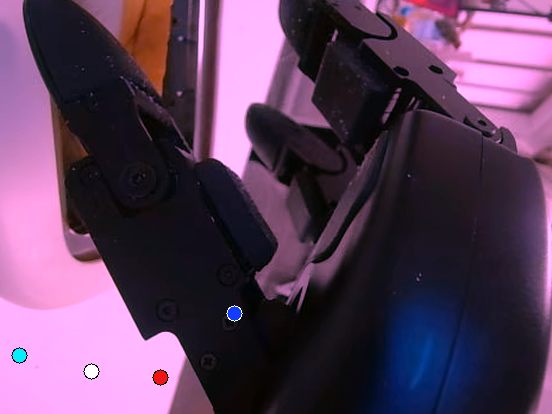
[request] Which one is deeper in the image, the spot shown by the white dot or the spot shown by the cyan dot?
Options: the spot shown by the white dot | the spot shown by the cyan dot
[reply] the spot shown by the white dot
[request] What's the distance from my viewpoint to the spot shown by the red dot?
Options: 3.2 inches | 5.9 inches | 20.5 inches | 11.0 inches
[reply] 20.5 inches
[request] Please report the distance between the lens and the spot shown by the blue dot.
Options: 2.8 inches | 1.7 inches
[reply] 2.8 inches
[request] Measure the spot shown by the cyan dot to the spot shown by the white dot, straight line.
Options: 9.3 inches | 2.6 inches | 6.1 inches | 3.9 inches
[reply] 3.9 inches
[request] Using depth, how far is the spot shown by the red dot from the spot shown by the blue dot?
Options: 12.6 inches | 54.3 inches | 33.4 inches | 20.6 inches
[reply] 20.6 inches
